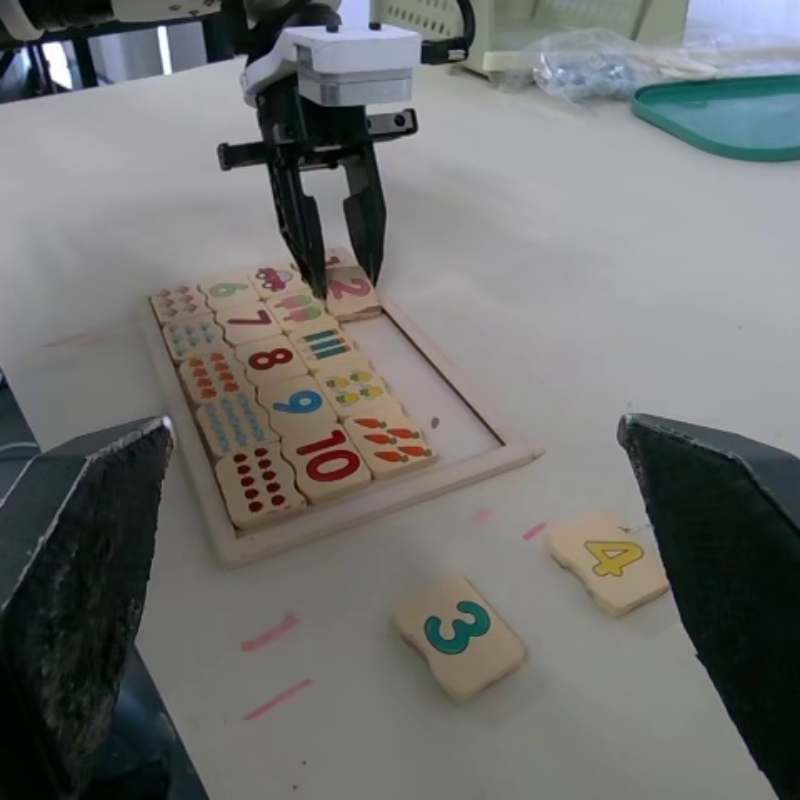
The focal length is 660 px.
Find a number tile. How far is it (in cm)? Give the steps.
Location: (454, 629)
Opposite edges: (424, 592), (495, 681)
Size in pixels = √((495 - 424)² + (681 - 592)²) = 114 px
Physical size ≈ 3.4 cm
Depth = focal length · physical size / size in pixels = 660 · 3.4 / 114 = 19.7 cm
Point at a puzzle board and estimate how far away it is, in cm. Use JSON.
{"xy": [409, 390], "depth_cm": 29.6}
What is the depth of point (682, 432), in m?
0.088
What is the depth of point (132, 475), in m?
0.087
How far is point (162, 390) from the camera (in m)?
0.305
